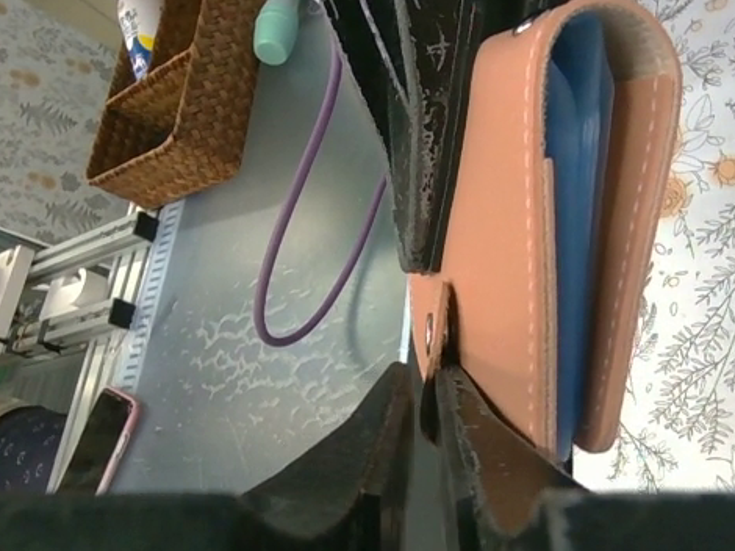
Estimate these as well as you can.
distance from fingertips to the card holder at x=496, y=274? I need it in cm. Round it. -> 4 cm
